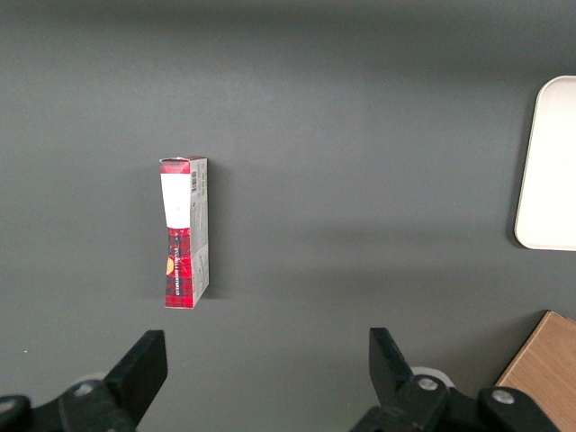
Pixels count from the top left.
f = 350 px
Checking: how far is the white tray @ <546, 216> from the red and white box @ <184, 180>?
54.0 cm.
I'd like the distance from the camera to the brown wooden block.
53.0 cm.
